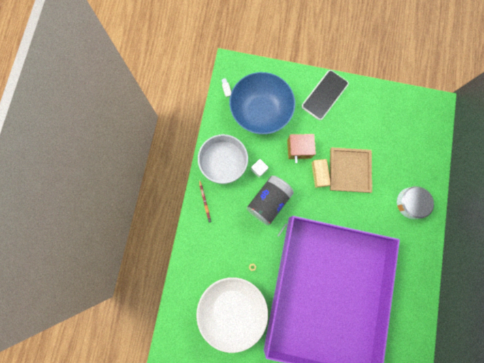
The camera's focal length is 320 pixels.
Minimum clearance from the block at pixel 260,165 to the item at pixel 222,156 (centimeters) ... 1.4
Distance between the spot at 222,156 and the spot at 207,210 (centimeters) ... 15.1
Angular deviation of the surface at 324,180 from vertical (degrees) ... 90
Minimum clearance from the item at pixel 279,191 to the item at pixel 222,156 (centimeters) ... 6.0
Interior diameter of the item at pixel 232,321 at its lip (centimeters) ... 16.3
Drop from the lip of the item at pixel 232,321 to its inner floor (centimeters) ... 4.6
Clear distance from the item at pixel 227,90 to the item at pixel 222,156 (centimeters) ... 12.7
